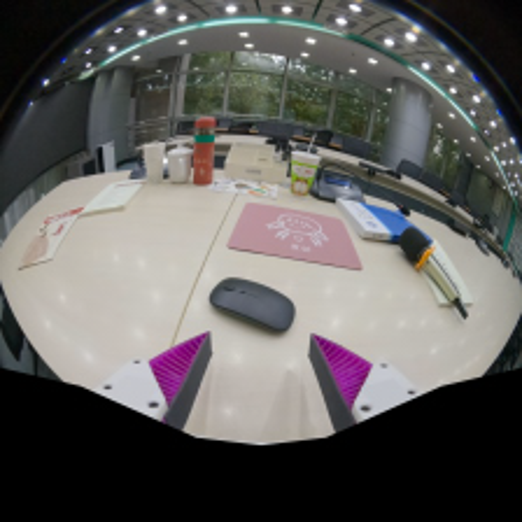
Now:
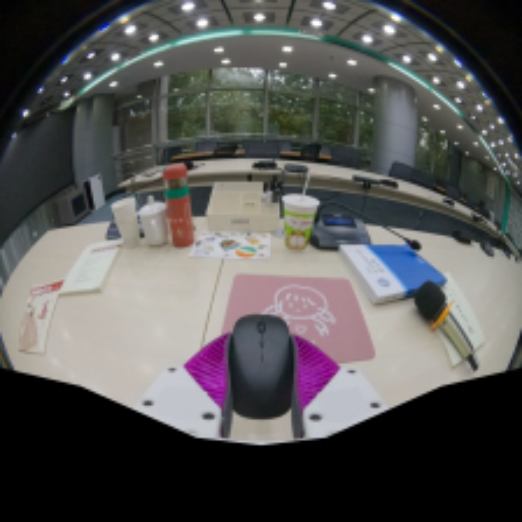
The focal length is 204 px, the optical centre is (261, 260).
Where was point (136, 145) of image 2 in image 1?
[150, 117]
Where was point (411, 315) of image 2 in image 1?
[397, 255]
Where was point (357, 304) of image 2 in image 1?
[348, 235]
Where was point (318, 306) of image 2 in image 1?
[314, 229]
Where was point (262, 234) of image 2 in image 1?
[270, 183]
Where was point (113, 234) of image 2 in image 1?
[136, 175]
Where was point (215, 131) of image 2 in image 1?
[230, 111]
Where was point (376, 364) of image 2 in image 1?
[362, 275]
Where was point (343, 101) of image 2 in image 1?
[361, 96]
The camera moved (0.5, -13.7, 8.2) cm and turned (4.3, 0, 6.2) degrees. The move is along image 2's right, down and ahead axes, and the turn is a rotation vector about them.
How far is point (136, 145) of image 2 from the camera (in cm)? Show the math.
In image 1: (150, 117)
Lens distortion: too large to triangulate
Depth ≈ 373.8 cm
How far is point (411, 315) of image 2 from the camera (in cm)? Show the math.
In image 1: (397, 255)
Lens distortion: too large to triangulate
Depth ≈ 33.9 cm
